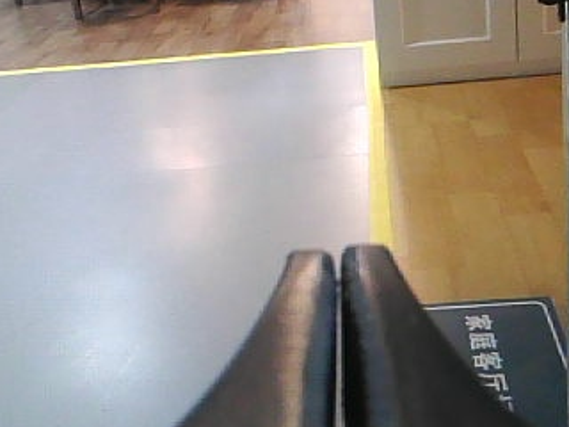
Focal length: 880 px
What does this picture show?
It shows a gripper's view over a smooth grey surface bordered by yellow tape, with wood flooring, a pale cabinet and a dark sign with Chinese writing nearby.
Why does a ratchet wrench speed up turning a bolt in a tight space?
It turns the bolt in one direction and swings back freely, so you don't have to lift it off and reposition it.
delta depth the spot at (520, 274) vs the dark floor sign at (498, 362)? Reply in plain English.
0.24 metres.
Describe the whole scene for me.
A wide, shiny grey floor area edged with yellow tape fills much of the view, with wooden flooring beyond it. A pale cabinet stands at the top right, and a dark sign with white Chinese characters lies at the lower right. Two dark gripper fingers reach in from the bottom, close together.
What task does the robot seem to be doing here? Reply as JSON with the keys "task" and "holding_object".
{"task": "unclear; no handling of an object is visible", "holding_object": "none visible"}
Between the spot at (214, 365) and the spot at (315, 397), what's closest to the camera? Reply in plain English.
The spot at (315, 397) is closer to the camera.
